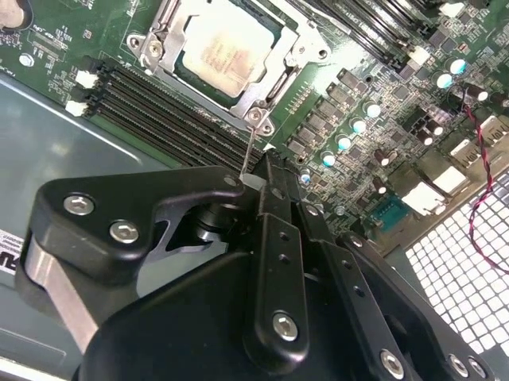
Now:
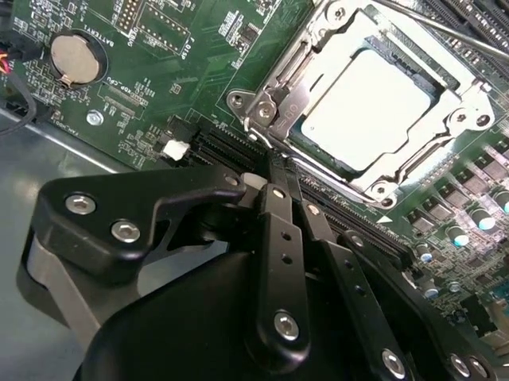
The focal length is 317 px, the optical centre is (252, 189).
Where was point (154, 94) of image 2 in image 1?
[72, 39]
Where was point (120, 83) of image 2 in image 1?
[44, 30]
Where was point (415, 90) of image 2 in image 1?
[259, 26]
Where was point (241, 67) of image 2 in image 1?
[134, 15]
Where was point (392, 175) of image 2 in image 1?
[263, 103]
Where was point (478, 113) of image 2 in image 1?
[315, 47]
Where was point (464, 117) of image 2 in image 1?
[303, 49]
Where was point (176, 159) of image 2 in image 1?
[87, 87]
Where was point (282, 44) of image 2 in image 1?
out of view
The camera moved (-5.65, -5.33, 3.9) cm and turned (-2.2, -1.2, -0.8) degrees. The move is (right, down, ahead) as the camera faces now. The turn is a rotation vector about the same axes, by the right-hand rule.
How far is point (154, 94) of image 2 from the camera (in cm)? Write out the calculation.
In image 1: (72, 39)
Lens distortion: small
Corrected for the turn = (72, 39) rotated by (2.2, 1.2, 0.8) degrees = (80, 23)
Disparity in x = 80 - 154 = -74 px
Pixels from centre = 80 - 252 = -172 px
Depth = (focal length · move right - pixels from centre · move ahead) / disparity = (317 · (-5.65) - (-172) · 3.9) / (-74) = (-1791.05 - (-670.8)) / (-74) = -1120.25 / (-74) = 15.1 cm
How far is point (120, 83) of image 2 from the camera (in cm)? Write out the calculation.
In image 1: (44, 30)
Lens distortion: small
Corrected for the turn = (44, 30) rotated by (2.2, 1.2, 0.8) degrees = (52, 14)
Disparity in y = 14 - 83 = -69 px
Pixels from centre = 14 - 189 = -175 px
Depth = (focal length · move down - pixels from centre · move ahead) / disparity = (317 · (-5.33) - (-175) · 3.9) / (-69) = (-1689.61 - (-682.5)) / (-69) = -1007.11 / (-69) = 14.6 cm
